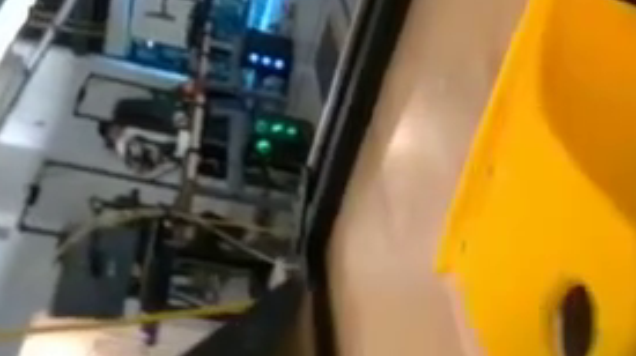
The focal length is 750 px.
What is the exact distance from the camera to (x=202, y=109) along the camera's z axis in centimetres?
497.1

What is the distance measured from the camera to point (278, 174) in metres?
4.846

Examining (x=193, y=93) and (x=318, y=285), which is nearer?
(x=318, y=285)

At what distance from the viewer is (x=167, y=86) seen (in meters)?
4.969

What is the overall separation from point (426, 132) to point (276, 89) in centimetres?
460.9

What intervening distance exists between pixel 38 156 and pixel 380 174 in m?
4.679

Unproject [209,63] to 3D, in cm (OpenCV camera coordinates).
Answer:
(-70.4, -74.9, 499.8)

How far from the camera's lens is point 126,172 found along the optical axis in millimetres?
4898

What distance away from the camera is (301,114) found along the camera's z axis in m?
5.029

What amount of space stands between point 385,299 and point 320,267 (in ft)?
0.579

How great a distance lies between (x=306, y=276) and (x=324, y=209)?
59mm

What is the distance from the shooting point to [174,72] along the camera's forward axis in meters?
4.980

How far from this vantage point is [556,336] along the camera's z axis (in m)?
0.092

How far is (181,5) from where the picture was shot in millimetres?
4956

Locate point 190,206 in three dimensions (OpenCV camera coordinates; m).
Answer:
(-0.782, 0.183, 4.721)

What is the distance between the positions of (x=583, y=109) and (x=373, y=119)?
0.475 meters

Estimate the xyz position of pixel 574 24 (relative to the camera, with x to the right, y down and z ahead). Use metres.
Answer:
(0.045, -0.027, 0.128)

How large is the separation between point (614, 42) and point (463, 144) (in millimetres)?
267

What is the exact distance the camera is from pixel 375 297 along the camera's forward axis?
0.496m
